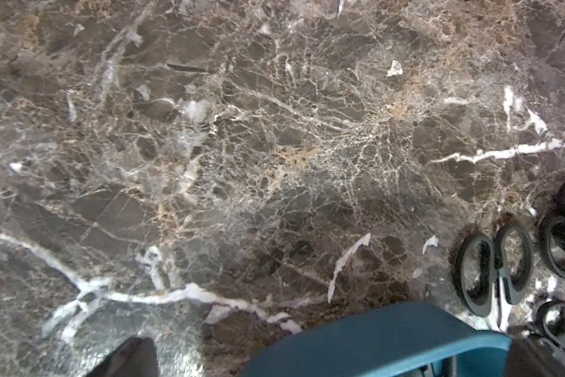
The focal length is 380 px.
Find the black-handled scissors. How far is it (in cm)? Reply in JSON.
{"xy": [505, 273], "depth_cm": 24.5}
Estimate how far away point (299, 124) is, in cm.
20.2
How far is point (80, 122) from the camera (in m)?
0.170
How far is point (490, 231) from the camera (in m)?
0.248
